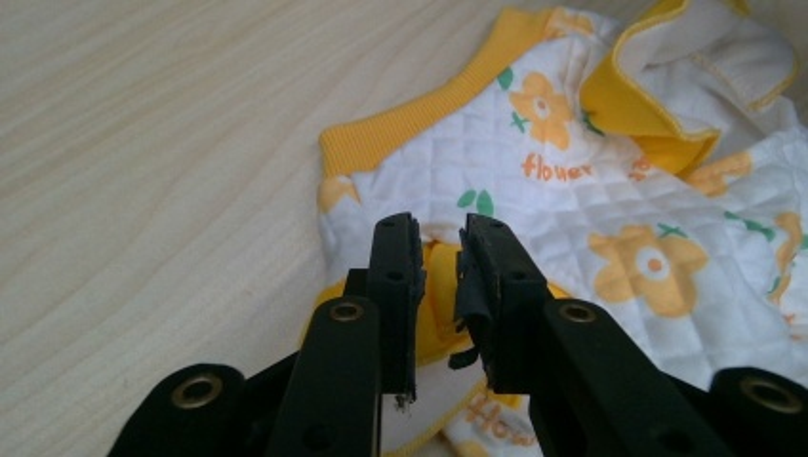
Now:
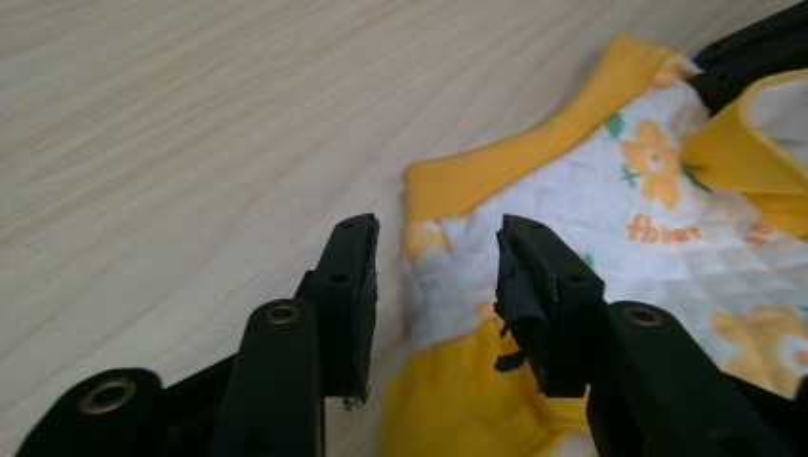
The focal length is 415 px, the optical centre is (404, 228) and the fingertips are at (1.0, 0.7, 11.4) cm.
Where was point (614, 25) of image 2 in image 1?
out of view
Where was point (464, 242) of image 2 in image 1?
[371, 191]
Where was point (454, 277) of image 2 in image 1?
[363, 221]
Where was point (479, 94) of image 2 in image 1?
[390, 66]
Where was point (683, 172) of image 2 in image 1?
[573, 117]
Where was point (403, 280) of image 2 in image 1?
[320, 229]
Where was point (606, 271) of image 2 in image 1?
[503, 203]
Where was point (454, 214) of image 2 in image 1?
[363, 168]
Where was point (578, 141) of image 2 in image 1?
[474, 96]
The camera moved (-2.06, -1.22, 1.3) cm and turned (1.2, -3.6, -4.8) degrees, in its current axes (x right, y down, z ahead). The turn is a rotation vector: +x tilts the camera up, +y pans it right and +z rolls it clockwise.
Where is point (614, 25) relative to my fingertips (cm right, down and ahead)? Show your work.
Same point in image 1: out of view, so can't triangulate
Depth ≈ 19.4 cm
Right of the camera = (x − centre x) × depth ÷ focal length = (614 − 404) × 19.4 ÷ 415 = 9.8 cm
Down from the camera = (y − centre y) × depth ÷ focal length = (25 − 228) × 19.4 ÷ 415 = -9.5 cm
Offset = (right, down, depth) − fingertips = (9.8, -9.5, 19.4) − (1.0, 0.7, 11.4) = (8.8, -10.2, 8.0) cm
Would the fingertips close on that exact spot? no
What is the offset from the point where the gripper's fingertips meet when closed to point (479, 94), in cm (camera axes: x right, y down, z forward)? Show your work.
Same point in image 1: (390, 66)
Lens distortion: small
Without the rotation = (390, 66) rotated by (-1.2, 3.6, 4.8) degrees = (429, 76)
Shift in x = 429 − 479 = -50 px
Pixels from centre = 429 − 404 = 25 px
Depth = (focal length × move right − pixels from centre × move ahead) ÷ shift = (415 × (-2.06) − 25 × 1.3) ÷ (-50) = (-854.9 − 32.5) ÷ (-50) = -887.4 ÷ (-50) = 17.7 cm
Right of the camera = (x − centre x) × depth ÷ focal length = (479 − 404) × 17.7 ÷ 415 = 3.2 cm
Down from the camera = (y − centre y) × depth ÷ focal length = (94 − 228) × 17.7 ÷ 415 = -5.7 cm
Offset = (right, down, depth) − fingertips = (3.2, -5.7, 17.7) − (1.0, 0.7, 11.4) = (2.2, -6.4, 6.3) cm
Would the fingertips close on that exact spot? no
